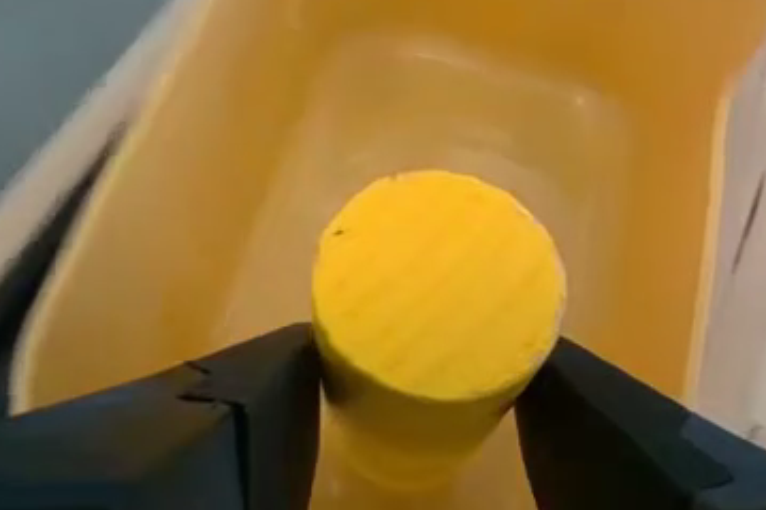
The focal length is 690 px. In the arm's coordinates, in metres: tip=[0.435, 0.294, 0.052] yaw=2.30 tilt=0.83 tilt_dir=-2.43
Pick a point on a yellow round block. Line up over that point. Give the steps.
Yellow round block: pixel (436, 301)
Going straight down, the gripper lands at: (416, 360)
Offset right in the image: about -0.001 m
Offset up in the image: about -0.006 m (as if seen from straight overhead; perspective puts the point's pixel above the landing spot)
Image right, in the arm's axes = (cos(yaw), sin(yaw)) = (cos(2.30), sin(2.30)) = (-0.666, 0.746)
Image up, in the arm's axes = (-sin(yaw), cos(yaw)) = (-0.746, -0.666)
Move = offset right * image right + offset up * image up = -0.001 * (-0.666, 0.746) + (-0.006) * (-0.746, -0.666) = (0.005, 0.003) m
New position = tip + move = (0.435, 0.294) + (0.005, 0.003) = (0.440, 0.297) m
Length of the move = sqrt(0.005^2 + 0.003^2) = 0.006 m
Lined up before the move (within 0.02 m)? 0.006 < 0.02, so yes
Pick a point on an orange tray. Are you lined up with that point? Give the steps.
Orange tray: pixel (666, 105)
Going straight down, the gripper lands at: (416, 360)
Offset right in the image: about 0.061 m
Offset up in the image: about 0.064 m
Image right, in the arm's axes = (cos(yaw), sin(yaw)) = (cos(2.30), sin(2.30)) = (-0.666, 0.746)
Image up, in the arm's axes = (-sin(yaw), cos(yaw)) = (-0.746, -0.666)
Move = offset right * image right + offset up * image up = 0.061 * (-0.666, 0.746) + 0.064 * (-0.746, -0.666) = (-0.088, 0.003) m
New position = tip + move = (0.435, 0.294) + (-0.088, 0.003) = (0.347, 0.297) m
Length of the move = sqrt((-0.088)^2 + 0.003^2) = 0.088 m
Lined up (within 0.02 m)? 0.088 >= 0.02, so no
